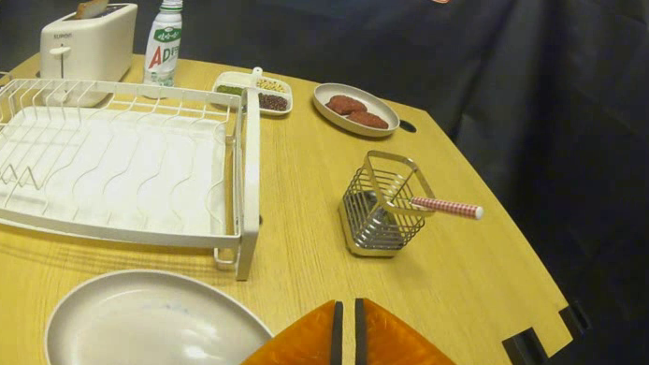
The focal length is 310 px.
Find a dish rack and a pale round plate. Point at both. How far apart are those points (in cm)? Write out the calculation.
Dish rack: at (127, 170), depth ≈ 28.2 cm
Pale round plate: at (331, 89), depth ≈ 67.2 cm
Offset across the image ≈ 31.3 cm
Depth offset = 67.2 − 28.2 = 39.0 cm
Total distance = √(offset across the image² + depth offset²) = √(31.3² + 39.0²) = 50.0 cm
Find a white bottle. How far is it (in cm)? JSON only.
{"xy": [165, 28], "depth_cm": 33.9}
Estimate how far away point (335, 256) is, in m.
0.333
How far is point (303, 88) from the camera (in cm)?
67.6
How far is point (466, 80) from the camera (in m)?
1.059
